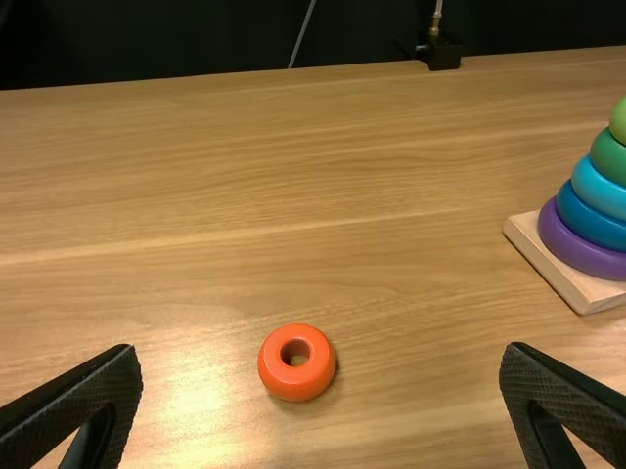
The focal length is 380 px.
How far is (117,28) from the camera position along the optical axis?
0.56 metres

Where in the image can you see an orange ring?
[318,373]

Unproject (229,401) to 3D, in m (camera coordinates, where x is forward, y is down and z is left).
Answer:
(0.211, 0.094, 0.048)

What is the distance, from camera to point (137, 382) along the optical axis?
8.1cm

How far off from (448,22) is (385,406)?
0.60 meters

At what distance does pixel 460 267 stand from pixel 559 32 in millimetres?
611

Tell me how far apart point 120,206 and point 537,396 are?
0.35 meters

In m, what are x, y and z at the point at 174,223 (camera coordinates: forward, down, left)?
(0.322, -0.008, 0.119)

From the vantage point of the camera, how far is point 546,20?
2.077 feet

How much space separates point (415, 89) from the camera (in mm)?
508

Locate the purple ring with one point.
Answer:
(574,246)

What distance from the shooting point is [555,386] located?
66 mm

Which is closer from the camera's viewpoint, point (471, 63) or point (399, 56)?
point (471, 63)

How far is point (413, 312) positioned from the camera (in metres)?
0.25

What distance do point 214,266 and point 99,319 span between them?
8.3 centimetres

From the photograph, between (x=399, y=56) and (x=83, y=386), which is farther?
(x=399, y=56)

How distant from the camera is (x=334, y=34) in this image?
2.005ft

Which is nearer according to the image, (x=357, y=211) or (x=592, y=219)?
(x=592, y=219)

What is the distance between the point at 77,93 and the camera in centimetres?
52.2
